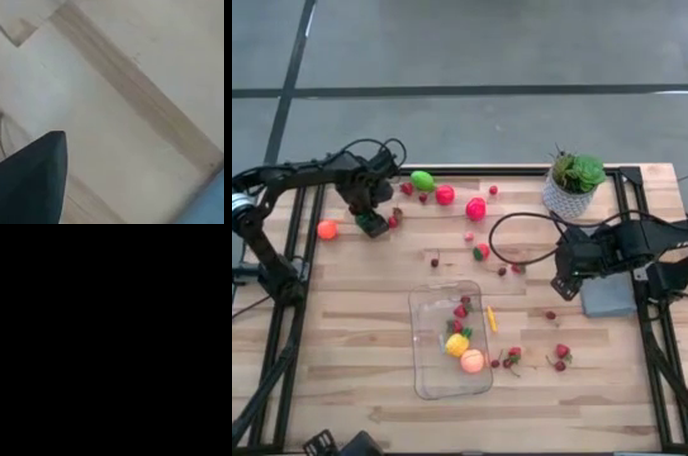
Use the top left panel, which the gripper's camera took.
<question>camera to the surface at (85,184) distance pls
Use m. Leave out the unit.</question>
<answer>0.254</answer>
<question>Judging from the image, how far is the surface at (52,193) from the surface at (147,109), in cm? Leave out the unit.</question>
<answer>16.2</answer>
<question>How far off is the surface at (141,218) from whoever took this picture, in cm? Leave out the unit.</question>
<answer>25.4</answer>
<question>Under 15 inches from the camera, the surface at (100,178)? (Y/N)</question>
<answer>Y</answer>
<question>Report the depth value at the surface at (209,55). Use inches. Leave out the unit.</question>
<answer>9.7</answer>
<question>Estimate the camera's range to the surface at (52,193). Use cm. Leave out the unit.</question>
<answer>9.3</answer>
